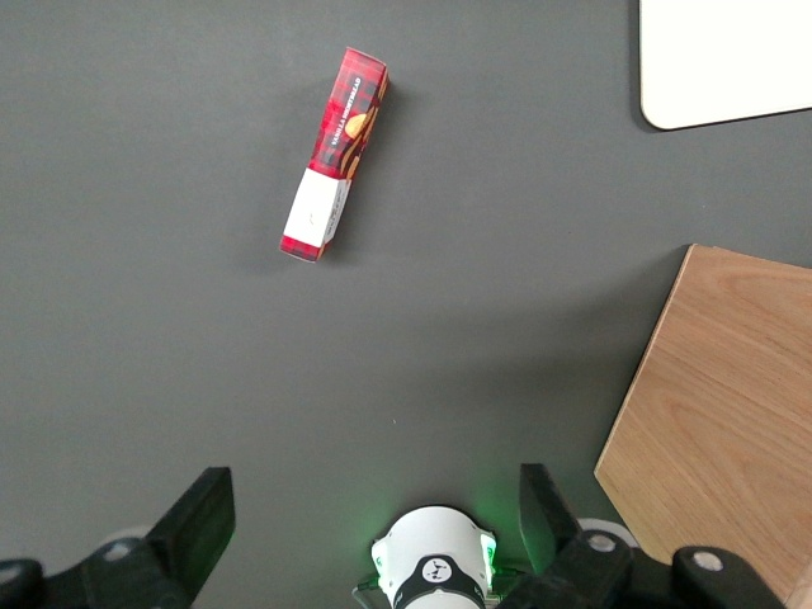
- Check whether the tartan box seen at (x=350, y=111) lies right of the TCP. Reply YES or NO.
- NO.
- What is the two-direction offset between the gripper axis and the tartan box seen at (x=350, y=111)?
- Left by 43 millimetres, then up by 192 millimetres.
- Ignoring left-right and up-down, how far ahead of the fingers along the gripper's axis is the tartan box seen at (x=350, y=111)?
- ~353 millimetres.
